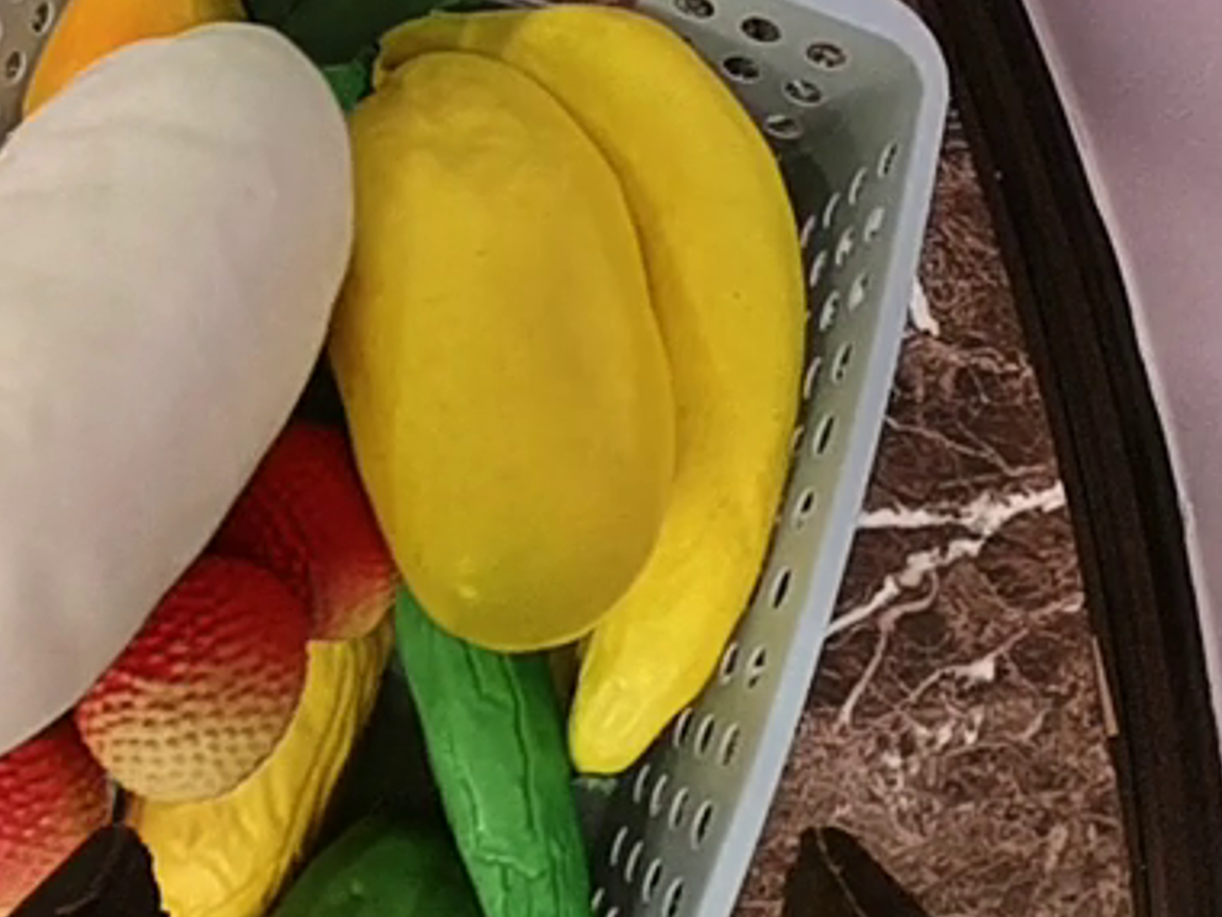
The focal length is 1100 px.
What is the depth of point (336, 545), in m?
0.176
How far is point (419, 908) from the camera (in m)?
0.187
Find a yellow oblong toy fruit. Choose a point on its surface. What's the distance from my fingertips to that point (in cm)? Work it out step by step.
Where the fingertips would meet: pixel (472, 889), depth: about 9.4 cm
Yellow oblong toy fruit: pixel (493, 345), depth: about 16.2 cm
Forward = object depth - fingertip depth = 16.2 - 9.4 = 6.8 cm
Right of the fingertips: about 0.3 cm
Down from the fingertips: about -5.0 cm
Distance = sqrt(forward^2 + right^2 + down^2) = sqrt(6.8^2 + 0.3^2 + (-5.0)^2) = 8.4 cm
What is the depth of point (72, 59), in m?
0.234
